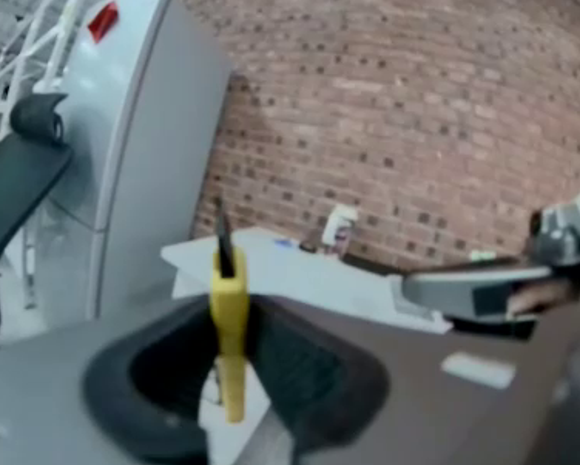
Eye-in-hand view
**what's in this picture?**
a blurry, tilted wrist-camera view of dark gripper jaws around a yellow tool with a dark tip, with a tall grey cabinet or fridge, a white surface with a bottle on it, and a brick wall behind.

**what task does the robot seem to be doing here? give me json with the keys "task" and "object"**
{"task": "grasping or holding a handheld tool", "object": "yellow tool with a dark tip"}

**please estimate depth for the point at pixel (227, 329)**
99 millimeters

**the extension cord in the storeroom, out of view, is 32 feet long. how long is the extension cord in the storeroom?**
32 feet

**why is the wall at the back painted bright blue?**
it isn't blue, it's reddish-brown brick with some darker bricks.

